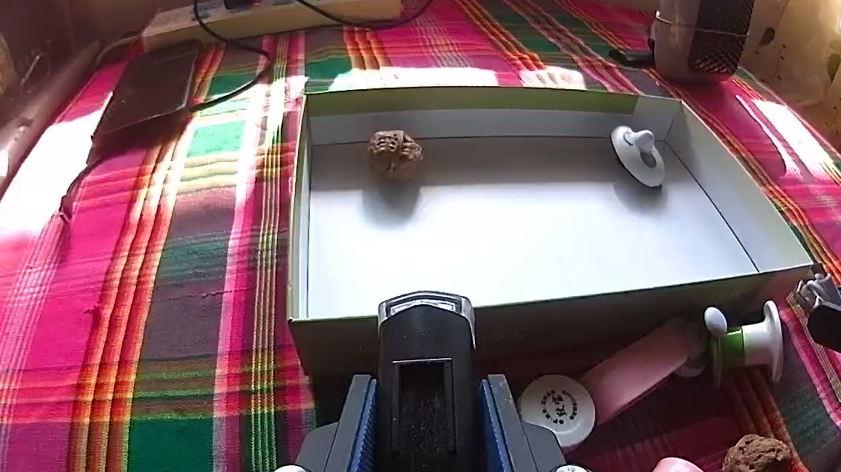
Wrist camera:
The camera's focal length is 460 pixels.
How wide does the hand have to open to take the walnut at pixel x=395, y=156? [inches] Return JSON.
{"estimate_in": 1.0}
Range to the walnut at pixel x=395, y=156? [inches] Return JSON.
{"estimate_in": 8.7}
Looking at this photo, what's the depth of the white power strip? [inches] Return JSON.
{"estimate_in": 14.9}
